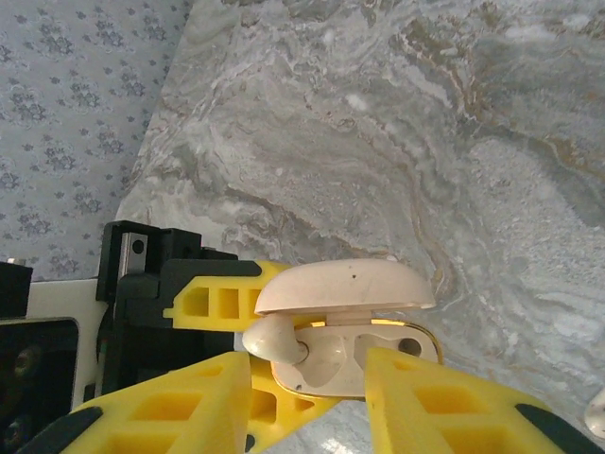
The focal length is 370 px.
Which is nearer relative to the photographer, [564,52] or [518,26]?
[564,52]

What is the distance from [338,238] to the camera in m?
0.355

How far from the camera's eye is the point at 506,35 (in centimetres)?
30.7

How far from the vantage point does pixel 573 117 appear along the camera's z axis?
0.262 metres

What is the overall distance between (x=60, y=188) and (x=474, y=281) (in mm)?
654

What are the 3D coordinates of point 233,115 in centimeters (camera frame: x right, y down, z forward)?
(-9.8, -15.5, 51.2)

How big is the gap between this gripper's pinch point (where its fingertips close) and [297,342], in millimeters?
20

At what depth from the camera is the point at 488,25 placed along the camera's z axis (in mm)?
319

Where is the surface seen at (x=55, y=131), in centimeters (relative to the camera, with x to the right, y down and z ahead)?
(-41.0, -15.7, 60.3)

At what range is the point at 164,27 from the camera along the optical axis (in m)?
0.703

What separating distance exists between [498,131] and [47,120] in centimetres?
65.2

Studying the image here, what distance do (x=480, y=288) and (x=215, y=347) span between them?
19.9 centimetres

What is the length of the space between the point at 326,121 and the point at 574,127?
225 mm

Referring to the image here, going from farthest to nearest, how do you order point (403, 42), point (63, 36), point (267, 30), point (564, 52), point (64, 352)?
point (63, 36), point (267, 30), point (403, 42), point (564, 52), point (64, 352)

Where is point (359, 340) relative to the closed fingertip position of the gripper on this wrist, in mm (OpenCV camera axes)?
(16, -2, 16)

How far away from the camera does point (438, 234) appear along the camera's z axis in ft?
0.980

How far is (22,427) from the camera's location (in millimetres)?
123

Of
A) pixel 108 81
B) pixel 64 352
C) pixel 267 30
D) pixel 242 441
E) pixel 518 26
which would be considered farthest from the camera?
pixel 108 81

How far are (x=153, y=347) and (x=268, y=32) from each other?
1.593ft

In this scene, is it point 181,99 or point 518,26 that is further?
point 181,99

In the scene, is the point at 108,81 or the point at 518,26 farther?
the point at 108,81

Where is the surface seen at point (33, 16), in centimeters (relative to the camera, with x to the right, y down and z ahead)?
(-41.0, -32.0, 55.6)

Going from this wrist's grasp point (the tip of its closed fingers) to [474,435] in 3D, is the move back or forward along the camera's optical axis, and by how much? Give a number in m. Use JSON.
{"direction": "back", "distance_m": 0.035}

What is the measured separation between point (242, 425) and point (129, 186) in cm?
64.1

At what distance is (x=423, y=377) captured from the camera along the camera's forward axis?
73 millimetres

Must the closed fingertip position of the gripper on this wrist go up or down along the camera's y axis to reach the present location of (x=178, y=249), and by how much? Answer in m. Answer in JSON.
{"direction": "up", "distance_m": 0.025}

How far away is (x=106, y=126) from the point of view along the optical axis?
659mm
